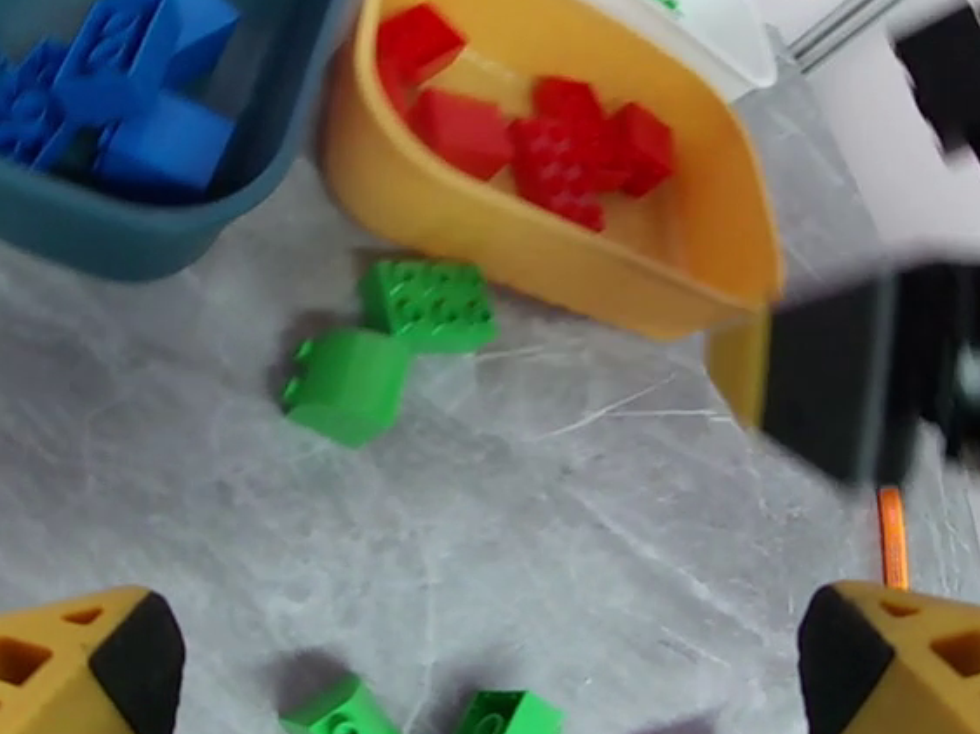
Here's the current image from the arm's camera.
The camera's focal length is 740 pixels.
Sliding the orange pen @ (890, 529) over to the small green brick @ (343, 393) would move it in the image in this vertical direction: up.
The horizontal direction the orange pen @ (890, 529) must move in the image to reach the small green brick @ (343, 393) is left.
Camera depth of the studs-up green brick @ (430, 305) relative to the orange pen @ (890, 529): closer.
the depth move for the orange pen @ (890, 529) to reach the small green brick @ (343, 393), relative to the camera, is closer
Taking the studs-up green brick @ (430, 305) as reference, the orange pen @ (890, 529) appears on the right side in the photo.
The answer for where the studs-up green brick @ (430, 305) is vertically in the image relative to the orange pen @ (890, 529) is up.
